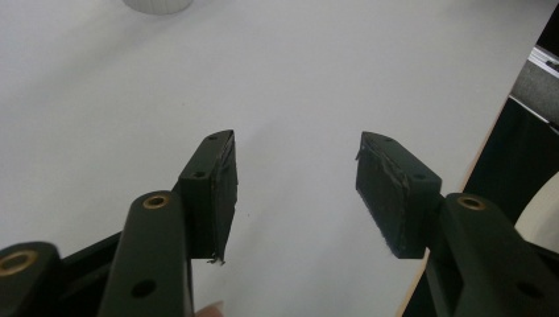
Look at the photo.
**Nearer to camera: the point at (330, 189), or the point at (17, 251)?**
The point at (17, 251)

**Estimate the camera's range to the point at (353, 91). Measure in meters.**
0.219 m

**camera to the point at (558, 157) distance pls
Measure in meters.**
0.307 m

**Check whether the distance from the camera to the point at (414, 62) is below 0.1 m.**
Nope

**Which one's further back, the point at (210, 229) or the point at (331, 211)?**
The point at (331, 211)

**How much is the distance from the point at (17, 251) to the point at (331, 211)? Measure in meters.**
0.148 m

